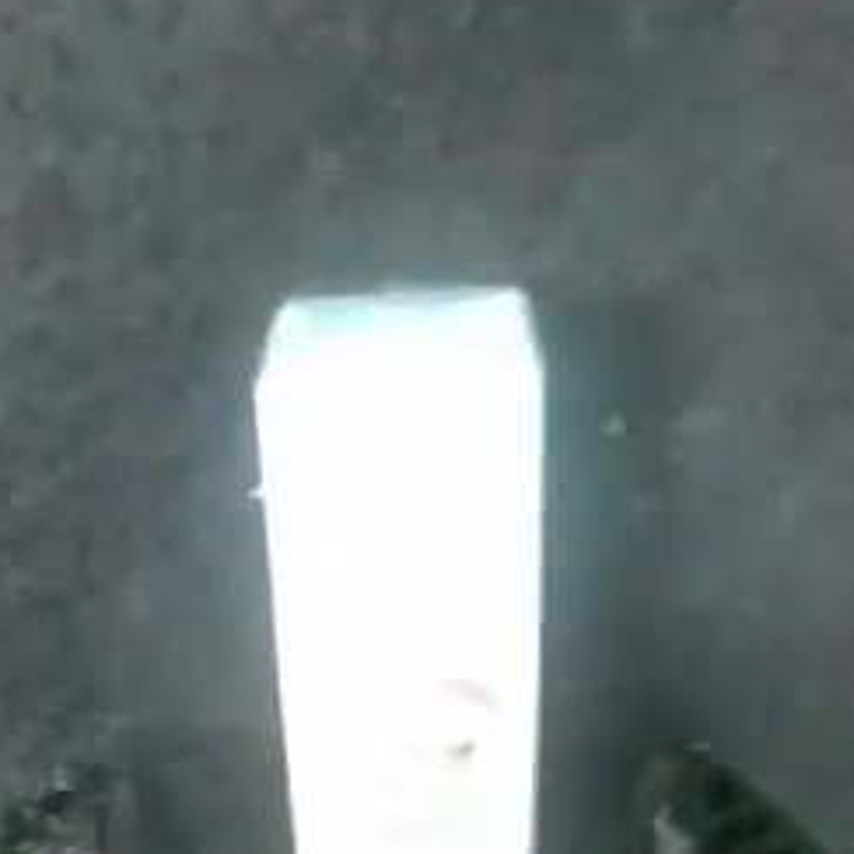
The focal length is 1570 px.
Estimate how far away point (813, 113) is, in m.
0.100
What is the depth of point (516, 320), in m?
0.104
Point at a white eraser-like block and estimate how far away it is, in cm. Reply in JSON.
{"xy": [397, 404], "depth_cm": 9.9}
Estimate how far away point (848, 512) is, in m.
0.111
